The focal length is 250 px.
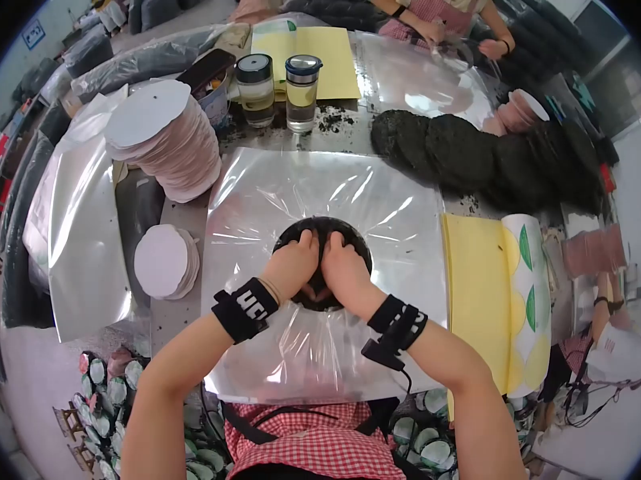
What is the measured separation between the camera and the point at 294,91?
1.421ft

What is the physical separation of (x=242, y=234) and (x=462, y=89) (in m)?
1.088

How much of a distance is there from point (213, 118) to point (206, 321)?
0.461 metres

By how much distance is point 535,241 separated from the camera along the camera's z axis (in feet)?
1.554

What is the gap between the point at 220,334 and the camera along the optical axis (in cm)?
29.1

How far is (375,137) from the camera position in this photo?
561 mm

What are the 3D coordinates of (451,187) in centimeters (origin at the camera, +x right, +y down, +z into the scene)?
(31.5, -13.2, 52.7)

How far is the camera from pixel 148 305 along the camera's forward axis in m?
0.420

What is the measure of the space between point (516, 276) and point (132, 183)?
987 millimetres

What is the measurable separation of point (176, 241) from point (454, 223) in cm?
60.5

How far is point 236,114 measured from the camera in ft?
1.818

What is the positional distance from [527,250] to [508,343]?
0.808ft

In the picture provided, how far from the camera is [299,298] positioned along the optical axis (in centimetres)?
41.0

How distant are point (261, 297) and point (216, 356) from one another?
106 millimetres

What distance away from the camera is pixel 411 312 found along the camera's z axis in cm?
33.0

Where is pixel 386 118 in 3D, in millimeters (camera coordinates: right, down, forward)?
(170, -322, 573)

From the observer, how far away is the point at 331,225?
18.11 inches

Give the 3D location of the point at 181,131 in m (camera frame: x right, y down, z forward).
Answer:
(-0.206, -0.164, 0.296)
